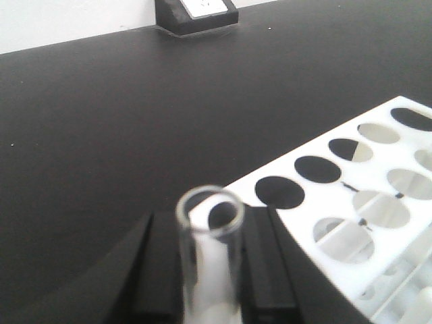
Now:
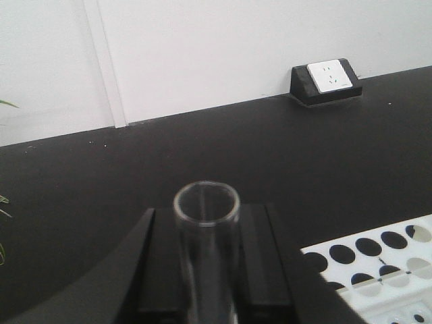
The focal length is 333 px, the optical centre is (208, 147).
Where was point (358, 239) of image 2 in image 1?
[296, 161]
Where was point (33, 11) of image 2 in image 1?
out of view
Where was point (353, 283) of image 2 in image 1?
[317, 238]
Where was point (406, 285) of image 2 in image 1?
[405, 219]
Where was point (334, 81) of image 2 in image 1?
[206, 4]
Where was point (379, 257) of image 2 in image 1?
[342, 181]
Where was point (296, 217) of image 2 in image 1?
[186, 164]
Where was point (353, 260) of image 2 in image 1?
[303, 198]
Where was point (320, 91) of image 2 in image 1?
[193, 16]
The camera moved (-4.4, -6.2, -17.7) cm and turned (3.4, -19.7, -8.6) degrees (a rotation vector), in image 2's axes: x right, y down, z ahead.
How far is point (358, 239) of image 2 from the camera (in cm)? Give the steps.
In image 1: (296, 161)
Lens distortion: small
Corrected for the turn = (296, 161) rotated by (-3.4, 19.7, 8.6) degrees = (432, 210)
Disparity in x = 432 − 358 = 74 px
Pixels from centre = 432 − 208 = 224 px
Depth = (focal length × move right − pixels from centre × move ahead) / disparity = (333 × (-4.4) − 224 × (-17.7)) / 74 = (-1465.2 − (-3964.8)) / 74 = 2499.6 / 74 = 33.8 cm
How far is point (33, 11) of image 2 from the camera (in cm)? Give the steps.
In image 1: out of view, so can't triangulate
Estimated depth ≈ 61.1 cm
